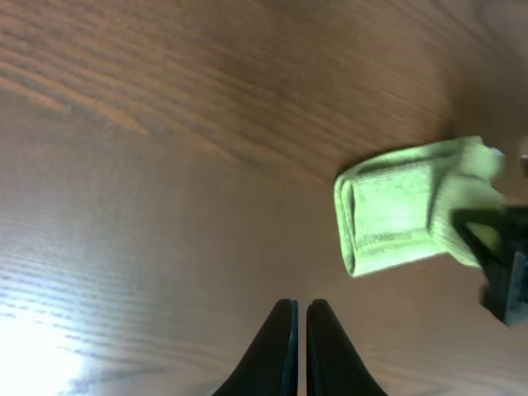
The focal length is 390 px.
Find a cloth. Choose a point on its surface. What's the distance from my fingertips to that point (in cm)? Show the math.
Where the fingertips would meet: at (295, 319), depth ≈ 9.5 cm
Cloth: at (400, 193), depth ≈ 39.4 cm
Forward = object depth − fingertip depth = 39.4 − 9.5 = 29.9 cm
Right of the fingertips ≈ 10.2 cm
Down from the fingertips ≈ -2.0 cm
Distance = √(forward² + right² + down²) = √(29.9² + 10.2² + (-2.0)²) = 31.7 cm
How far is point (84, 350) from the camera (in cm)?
30.0
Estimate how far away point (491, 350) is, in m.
0.458
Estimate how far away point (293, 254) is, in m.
0.364
